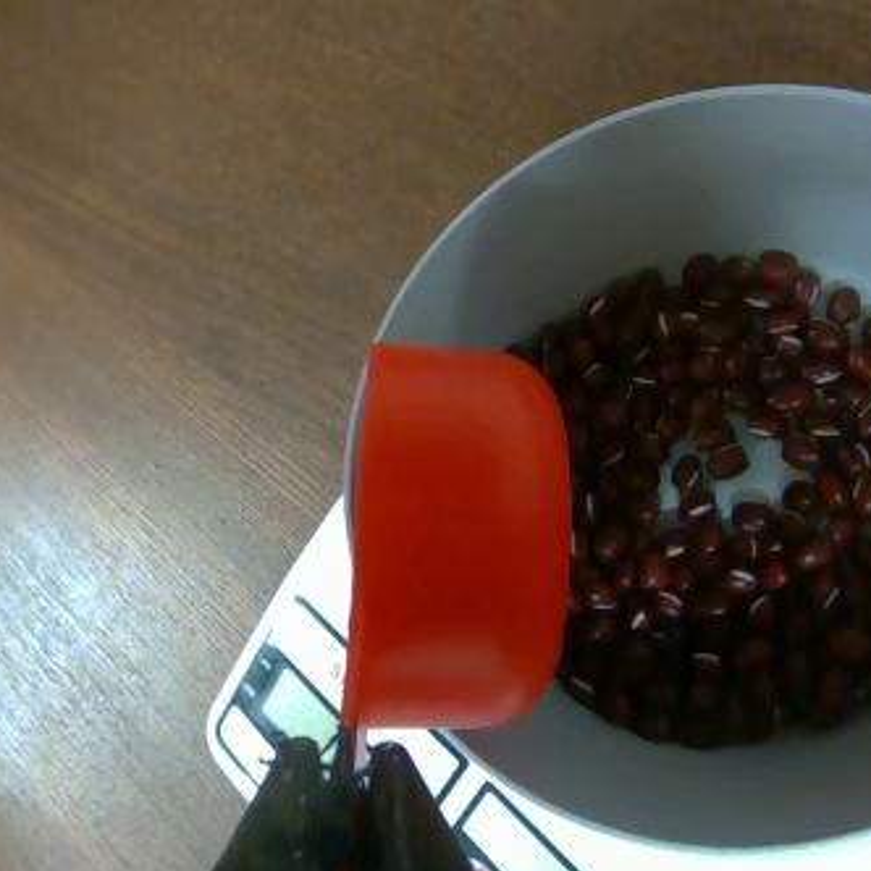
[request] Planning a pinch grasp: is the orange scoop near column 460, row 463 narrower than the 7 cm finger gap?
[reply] yes
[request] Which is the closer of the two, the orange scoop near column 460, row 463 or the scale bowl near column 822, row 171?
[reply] the orange scoop
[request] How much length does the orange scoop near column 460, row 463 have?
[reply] approximately 50 mm
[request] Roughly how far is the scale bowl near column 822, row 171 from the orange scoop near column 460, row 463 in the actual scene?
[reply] approximately 86 mm
